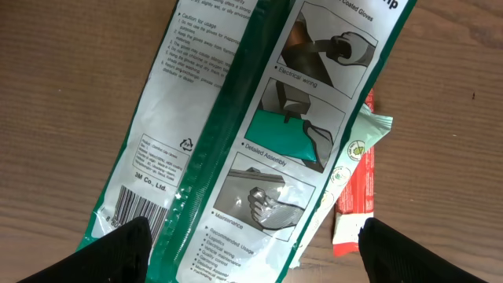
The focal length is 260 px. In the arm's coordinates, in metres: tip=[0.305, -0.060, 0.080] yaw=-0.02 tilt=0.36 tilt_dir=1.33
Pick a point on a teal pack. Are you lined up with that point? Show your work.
Teal pack: at (221, 173)
Going straight down, the gripper lands at: (244, 188)
Gap right in the image ≈ -0.013 m
Gap up in the image ≈ 0.009 m
Image right, in the arm's axes = (cos(yaw), sin(yaw)) = (cos(-0.02), sin(-0.02)) = (1.000, -0.020)
Image up, in the arm's axes = (-sin(yaw), cos(yaw)) = (0.020, 1.000)
Move = gap right * image right + gap up * image up = -0.013 * (1.000, -0.020) + 0.009 * (0.020, 1.000) = (-0.013, 0.009) m
Goal = tip + move = (0.305, -0.060) + (-0.013, 0.009) = (0.292, -0.051) m
Length of the move = sqrt((-0.013)^2 + 0.009^2) = 0.016 m
Lined up (within 0.02 m)? 0.016 < 0.02, so yes
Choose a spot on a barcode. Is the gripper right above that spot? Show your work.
Barcode: at (134, 207)
Going straight down, the gripper lands at: (244, 188)
Gap right in the image ≈ -0.071 m
Gap up in the image ≈ -0.016 m
Image right, in the arm's axes = (cos(yaw), sin(yaw)) = (cos(-0.02), sin(-0.02)) = (1.000, -0.020)
Image up, in the arm's axes = (-sin(yaw), cos(yaw)) = (0.020, 1.000)
Move = gap right * image right + gap up * image up = -0.071 * (1.000, -0.020) + (-0.016) * (0.020, 1.000) = (-0.071, -0.015) m
Goal = tip + move = (0.305, -0.060) + (-0.071, -0.015) = (0.234, -0.075) m
Length of the move = sqrt((-0.071)^2 + (-0.015)^2) = 0.073 m
Lined up (within 0.02 m)? 0.073 >= 0.02, so no
